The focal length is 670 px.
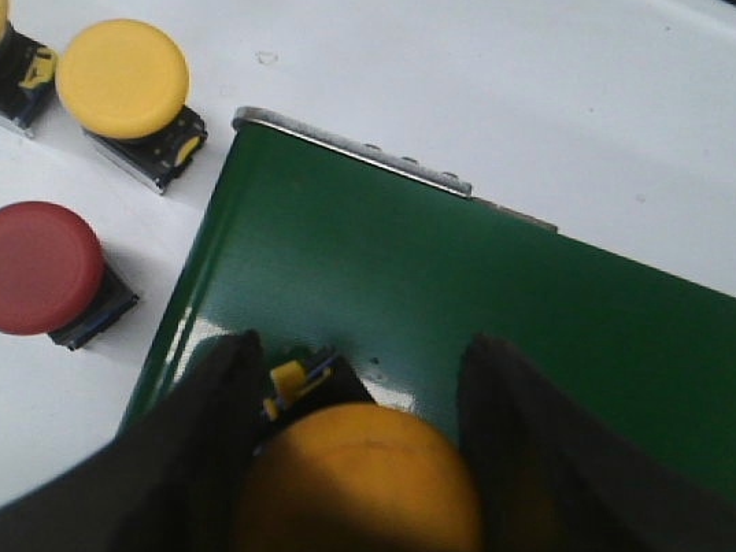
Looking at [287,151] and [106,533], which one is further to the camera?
[287,151]

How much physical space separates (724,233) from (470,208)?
16.1cm

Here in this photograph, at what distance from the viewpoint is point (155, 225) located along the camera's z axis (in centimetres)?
27.0

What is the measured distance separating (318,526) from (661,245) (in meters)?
0.257

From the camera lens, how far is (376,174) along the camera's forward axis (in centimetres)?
21.7

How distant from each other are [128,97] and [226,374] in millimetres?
125

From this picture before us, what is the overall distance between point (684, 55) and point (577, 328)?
0.183 m

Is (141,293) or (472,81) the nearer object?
(141,293)

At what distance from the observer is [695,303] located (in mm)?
232

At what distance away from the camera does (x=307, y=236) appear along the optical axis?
8.31 inches

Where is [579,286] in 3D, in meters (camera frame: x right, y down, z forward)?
(0.070, 0.003, 0.225)

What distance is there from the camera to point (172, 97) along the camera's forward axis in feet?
0.667

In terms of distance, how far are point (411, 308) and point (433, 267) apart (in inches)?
0.60

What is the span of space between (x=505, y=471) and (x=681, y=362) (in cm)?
14.9

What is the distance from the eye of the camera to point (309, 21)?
29.3 cm

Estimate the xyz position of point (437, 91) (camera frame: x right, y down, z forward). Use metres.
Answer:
(0.032, -0.084, 0.299)

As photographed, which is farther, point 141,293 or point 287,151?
point 141,293

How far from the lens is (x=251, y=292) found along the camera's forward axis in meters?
0.206

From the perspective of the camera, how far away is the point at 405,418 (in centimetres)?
11.4

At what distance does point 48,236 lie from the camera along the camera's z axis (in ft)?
0.628

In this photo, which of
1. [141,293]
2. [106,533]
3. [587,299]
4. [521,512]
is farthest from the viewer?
[141,293]

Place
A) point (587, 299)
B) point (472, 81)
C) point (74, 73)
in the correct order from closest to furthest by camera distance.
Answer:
1. point (74, 73)
2. point (587, 299)
3. point (472, 81)

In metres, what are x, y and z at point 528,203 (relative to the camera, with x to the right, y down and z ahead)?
(0.072, -0.032, 0.299)
